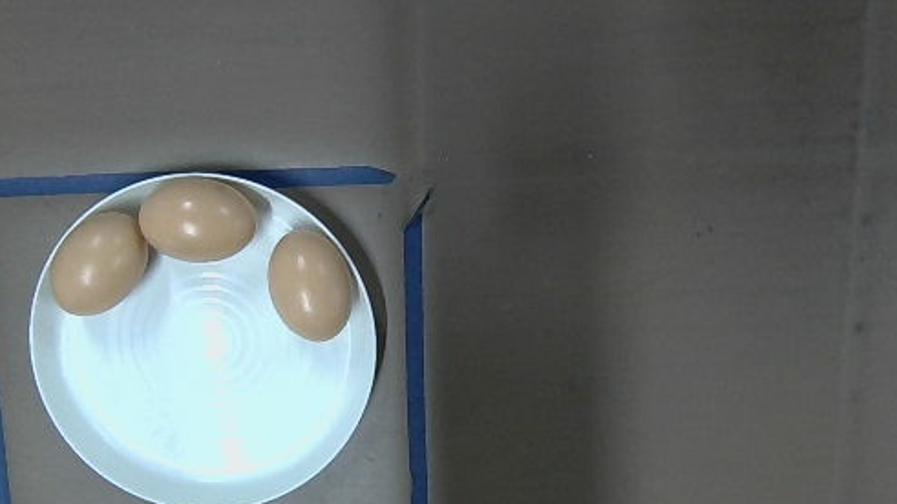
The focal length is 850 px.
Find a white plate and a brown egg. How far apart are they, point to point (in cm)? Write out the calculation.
White plate: pixel (183, 391), depth ≈ 46.9 cm
Brown egg: pixel (309, 278), depth ≈ 42.6 cm
Difference across the image ≈ 9.7 cm
Depth difference = 46.9 - 42.6 = 4.3 cm
Distance = sqrt(difference across the image^2 + depth difference^2) = sqrt(9.7^2 + 4.3^2) = 10.6 cm
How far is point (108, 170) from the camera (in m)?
0.454
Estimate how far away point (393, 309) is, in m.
0.465
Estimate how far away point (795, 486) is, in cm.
48.0
